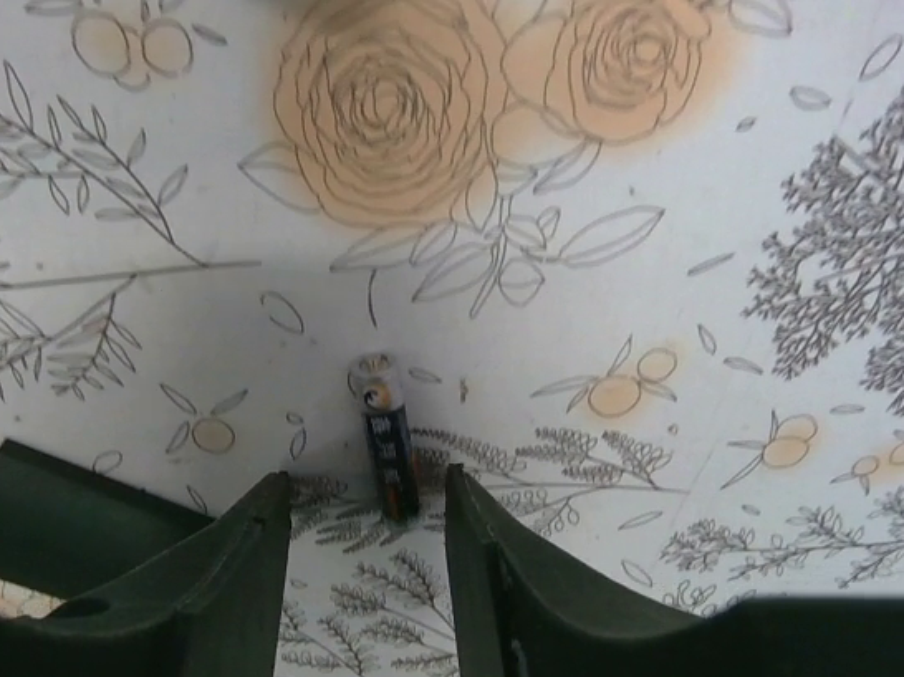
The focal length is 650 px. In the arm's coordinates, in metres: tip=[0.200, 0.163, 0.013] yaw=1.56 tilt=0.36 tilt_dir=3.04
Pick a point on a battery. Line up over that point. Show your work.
Battery: at (371, 373)
Going straight down, the gripper lands at: (368, 485)
Offset right in the image: about 0.001 m
Offset up in the image: about 0.029 m
Image right, in the arm's axes = (cos(yaw), sin(yaw)) = (cos(1.56), sin(1.56)) = (0.011, 1.000)
Image up, in the arm's axes = (-sin(yaw), cos(yaw)) = (-1.000, 0.011)
Move = offset right * image right + offset up * image up = 0.001 * (0.011, 1.000) + 0.029 * (-1.000, 0.011) = (-0.029, 0.001) m
Goal = tip + move = (0.200, 0.163) + (-0.029, 0.001) = (0.171, 0.164) m
Length of the move = sqrt((-0.029)^2 + 0.001^2) = 0.029 m
Lined up already (within 0.02 m)? 0.029 >= 0.02, so no
